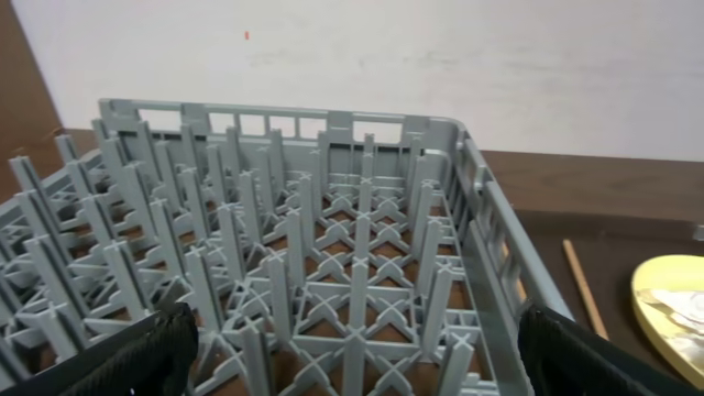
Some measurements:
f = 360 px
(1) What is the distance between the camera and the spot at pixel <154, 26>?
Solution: Approximately 0.542 metres
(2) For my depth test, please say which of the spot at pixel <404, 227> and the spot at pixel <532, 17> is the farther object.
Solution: The spot at pixel <532, 17>
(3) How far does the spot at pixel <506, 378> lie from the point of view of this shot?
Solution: Approximately 0.230 metres
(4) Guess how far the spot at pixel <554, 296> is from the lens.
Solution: Approximately 0.196 metres
